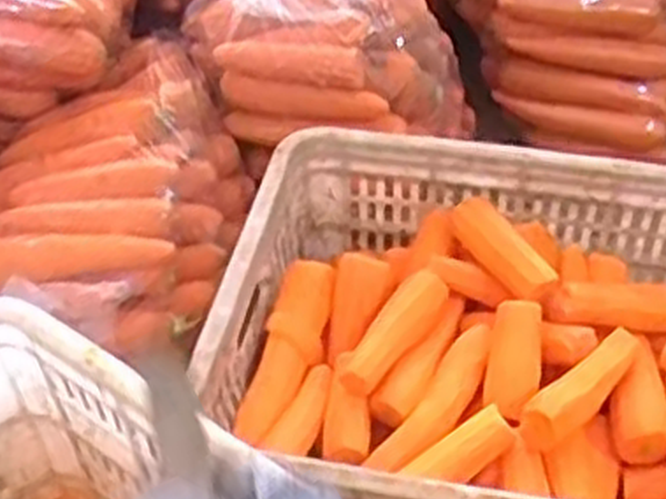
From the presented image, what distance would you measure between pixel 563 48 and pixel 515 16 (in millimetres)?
74

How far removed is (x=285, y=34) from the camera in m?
1.060

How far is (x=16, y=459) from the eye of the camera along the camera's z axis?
2.855 feet

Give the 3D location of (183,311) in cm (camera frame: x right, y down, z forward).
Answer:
(-14.8, 6.2, 101.0)

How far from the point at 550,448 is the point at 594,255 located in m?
0.251

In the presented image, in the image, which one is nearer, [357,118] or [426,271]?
[426,271]

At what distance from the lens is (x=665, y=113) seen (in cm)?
128.9

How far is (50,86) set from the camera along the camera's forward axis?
1147 millimetres

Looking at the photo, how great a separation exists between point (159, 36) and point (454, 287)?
487 mm

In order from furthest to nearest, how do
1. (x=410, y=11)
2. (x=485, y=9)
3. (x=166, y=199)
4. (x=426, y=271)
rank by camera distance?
(x=485, y=9) > (x=410, y=11) > (x=166, y=199) > (x=426, y=271)

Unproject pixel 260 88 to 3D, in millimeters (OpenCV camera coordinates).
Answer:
(-77, -171, 1091)

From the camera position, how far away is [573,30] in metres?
1.257

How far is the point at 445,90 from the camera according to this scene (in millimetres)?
1181

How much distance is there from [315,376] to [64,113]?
48.6 centimetres

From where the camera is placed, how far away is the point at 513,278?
0.897m

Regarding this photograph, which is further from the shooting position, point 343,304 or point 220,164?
point 220,164

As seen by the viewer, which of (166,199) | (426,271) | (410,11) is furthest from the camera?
(410,11)

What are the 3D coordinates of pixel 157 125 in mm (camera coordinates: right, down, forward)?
(-178, -125, 1039)

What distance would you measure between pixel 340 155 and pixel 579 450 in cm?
35.0

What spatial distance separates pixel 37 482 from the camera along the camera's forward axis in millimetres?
897

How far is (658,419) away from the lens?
32.38 inches

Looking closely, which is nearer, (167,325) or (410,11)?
(167,325)

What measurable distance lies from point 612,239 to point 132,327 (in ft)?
1.545
